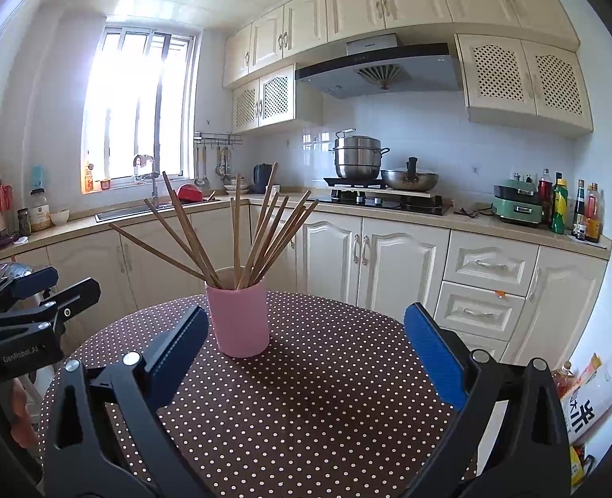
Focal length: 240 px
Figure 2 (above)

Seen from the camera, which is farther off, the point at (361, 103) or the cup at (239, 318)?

The point at (361, 103)

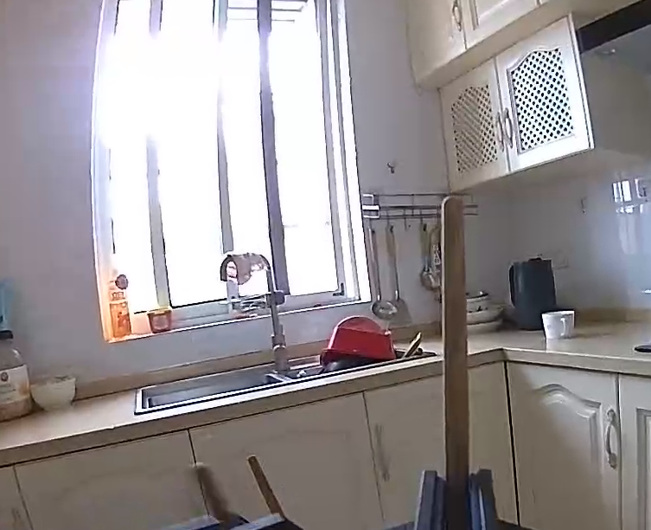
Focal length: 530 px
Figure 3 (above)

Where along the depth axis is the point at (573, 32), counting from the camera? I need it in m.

1.35 meters

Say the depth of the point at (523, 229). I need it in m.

2.09 meters

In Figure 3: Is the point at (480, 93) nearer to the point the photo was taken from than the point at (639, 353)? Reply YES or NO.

NO

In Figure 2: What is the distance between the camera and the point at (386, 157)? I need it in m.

1.45 meters

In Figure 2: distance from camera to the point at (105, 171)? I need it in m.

1.23 meters

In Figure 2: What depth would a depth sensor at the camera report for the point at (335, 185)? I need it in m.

1.30 meters

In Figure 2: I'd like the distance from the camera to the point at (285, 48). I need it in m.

1.23 meters

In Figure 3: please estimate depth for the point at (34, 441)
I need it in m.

0.99 meters

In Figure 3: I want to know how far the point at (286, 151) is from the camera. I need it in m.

1.97 meters

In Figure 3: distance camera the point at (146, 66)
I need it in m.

1.78 meters

